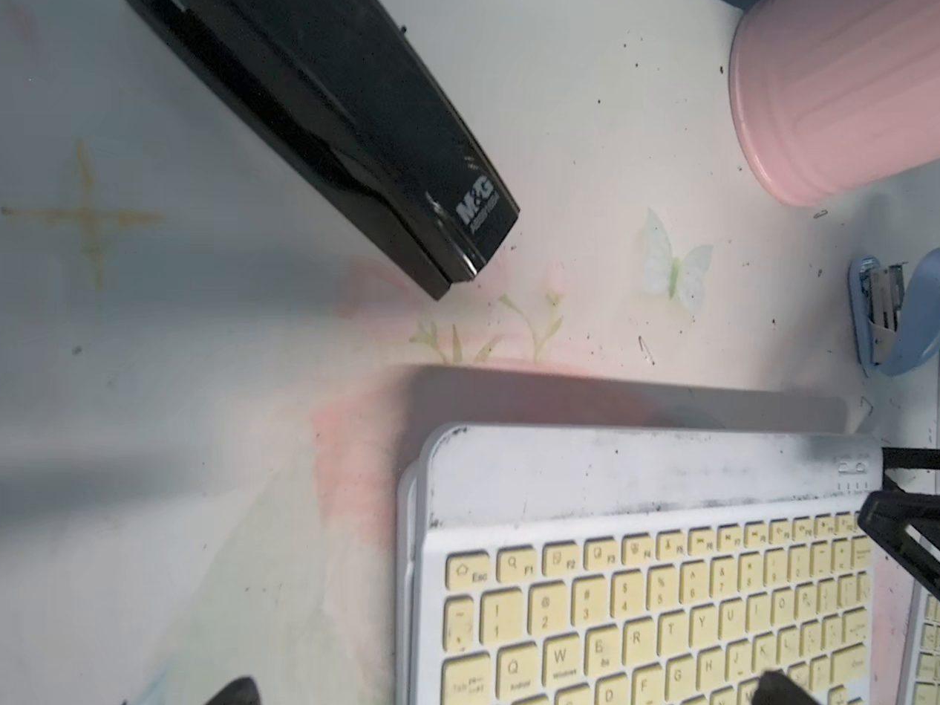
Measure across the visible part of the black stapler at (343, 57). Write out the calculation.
Real span ≈ 4.4 cm
Opposite edges: (259, 136), (389, 14)
Span in the image = √((389 − 259)² + (136 − 14)²) = 178 px
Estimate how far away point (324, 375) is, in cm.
14.1
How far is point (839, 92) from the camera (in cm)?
19.1
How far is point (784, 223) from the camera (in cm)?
24.2
